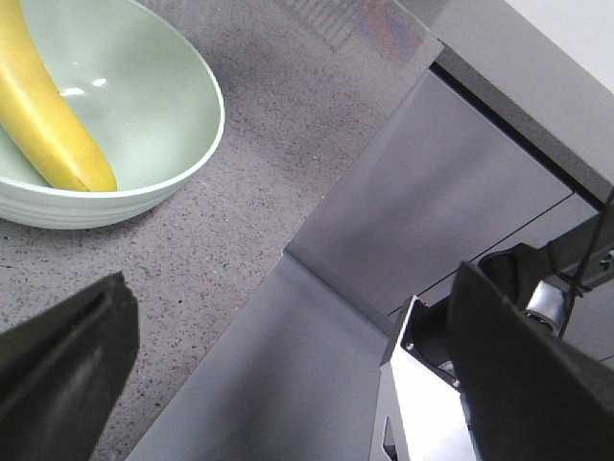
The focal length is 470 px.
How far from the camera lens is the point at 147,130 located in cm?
38.4

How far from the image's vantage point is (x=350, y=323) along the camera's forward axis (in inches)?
58.13

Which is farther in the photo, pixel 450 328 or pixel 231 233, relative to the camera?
pixel 231 233

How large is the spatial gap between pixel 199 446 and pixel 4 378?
1139mm

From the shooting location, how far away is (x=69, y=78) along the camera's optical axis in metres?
0.379

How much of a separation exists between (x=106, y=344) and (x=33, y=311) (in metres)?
0.250

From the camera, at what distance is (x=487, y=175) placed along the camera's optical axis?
1018 millimetres

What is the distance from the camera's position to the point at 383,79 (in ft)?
2.300

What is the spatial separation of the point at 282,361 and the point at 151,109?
1.030 meters

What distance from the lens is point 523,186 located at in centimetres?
99.6

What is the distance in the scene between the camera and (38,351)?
0.071 m

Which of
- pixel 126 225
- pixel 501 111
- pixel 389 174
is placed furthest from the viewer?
pixel 389 174

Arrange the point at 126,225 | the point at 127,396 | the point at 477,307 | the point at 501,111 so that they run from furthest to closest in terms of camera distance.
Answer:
the point at 501,111
the point at 126,225
the point at 127,396
the point at 477,307

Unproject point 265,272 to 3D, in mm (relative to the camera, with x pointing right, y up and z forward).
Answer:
(-36, -54, 399)

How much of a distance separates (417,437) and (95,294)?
1.347ft

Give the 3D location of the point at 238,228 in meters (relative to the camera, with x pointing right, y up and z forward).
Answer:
(-0.061, -0.017, 0.412)

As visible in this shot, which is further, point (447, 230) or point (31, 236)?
point (447, 230)

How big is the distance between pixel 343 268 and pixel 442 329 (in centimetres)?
86.3

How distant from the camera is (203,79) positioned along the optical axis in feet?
1.172

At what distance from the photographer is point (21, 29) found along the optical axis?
1.009 feet

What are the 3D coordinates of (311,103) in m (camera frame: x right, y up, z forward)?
(0.004, 0.130, 0.577)

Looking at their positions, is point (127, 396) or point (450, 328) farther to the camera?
point (127, 396)

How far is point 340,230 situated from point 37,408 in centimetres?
125.1
